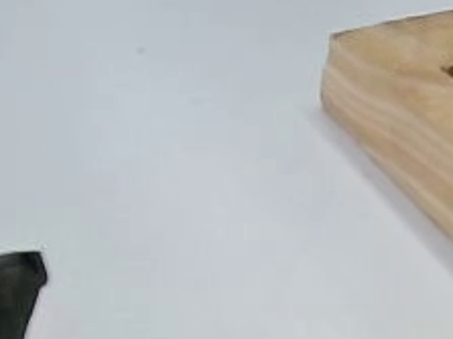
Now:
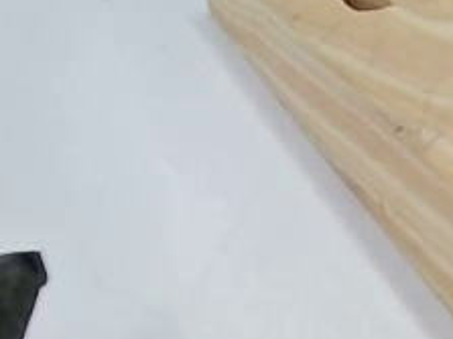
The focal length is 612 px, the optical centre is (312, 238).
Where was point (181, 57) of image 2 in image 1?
[217, 109]
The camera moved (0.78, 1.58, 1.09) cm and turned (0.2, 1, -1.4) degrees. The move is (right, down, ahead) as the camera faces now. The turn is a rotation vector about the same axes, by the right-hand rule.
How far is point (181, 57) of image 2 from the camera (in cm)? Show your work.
Same point in image 1: (217, 109)
Lens distortion: small
With the camera's turn undone = (217, 109) rotated by (-0.2, -1, 1.4) degrees = (209, 108)
Shift in y = 108 - 57 = 51 px
Pixels from centre = 108 - 238 = -130 px
Depth = (focal length × move down - pixels from centre × move ahead) / shift = (612 × 1.58 - (-130) × 1.09) / 51 = (966.96 - (-141.7)) / 51 = 1108.66 / 51 = 21.7 cm
